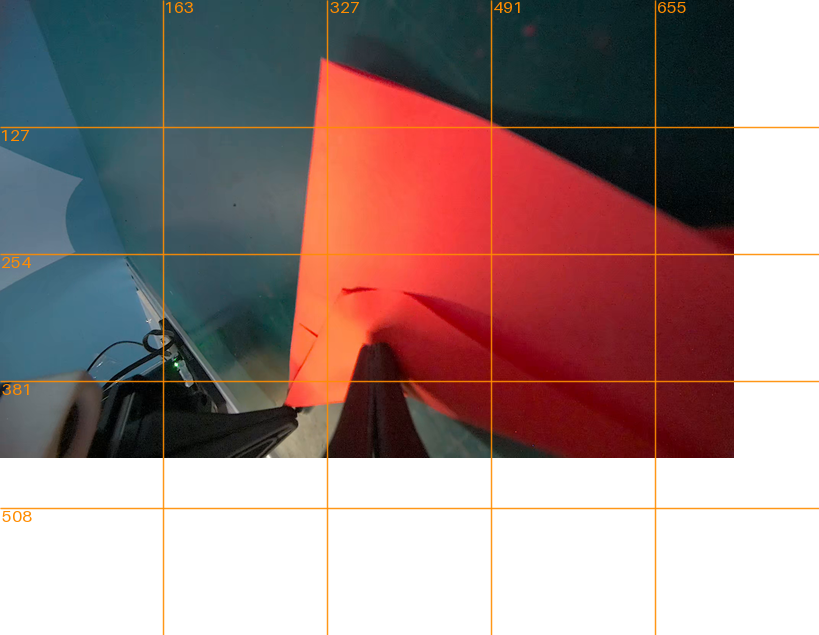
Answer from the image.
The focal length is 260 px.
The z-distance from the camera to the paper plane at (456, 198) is 5.8 centimeters.
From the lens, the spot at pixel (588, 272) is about 4.7 centimeters away.
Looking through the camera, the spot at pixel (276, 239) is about 12.0 centimeters away.
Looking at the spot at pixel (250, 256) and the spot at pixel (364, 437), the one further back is the spot at pixel (250, 256).
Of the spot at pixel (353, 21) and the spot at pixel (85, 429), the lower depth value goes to the spot at pixel (353, 21).
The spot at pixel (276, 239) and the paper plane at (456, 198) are 8.9 centimeters apart.
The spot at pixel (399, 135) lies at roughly 6.2 centimeters from the camera.
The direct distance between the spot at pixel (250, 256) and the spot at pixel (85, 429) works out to 11.2 centimeters.
